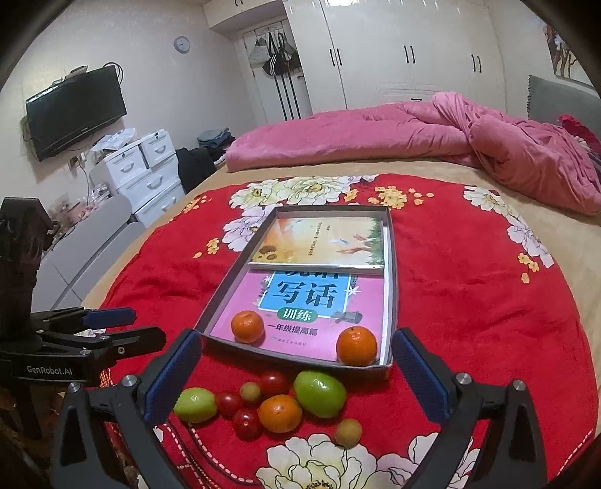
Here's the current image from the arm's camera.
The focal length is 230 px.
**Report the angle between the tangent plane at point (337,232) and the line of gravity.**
Around 88 deg

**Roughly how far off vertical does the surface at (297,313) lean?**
Around 88 deg

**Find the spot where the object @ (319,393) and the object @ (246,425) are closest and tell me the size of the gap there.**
Around 0.043 meters

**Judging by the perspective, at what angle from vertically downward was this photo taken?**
Around 52 deg

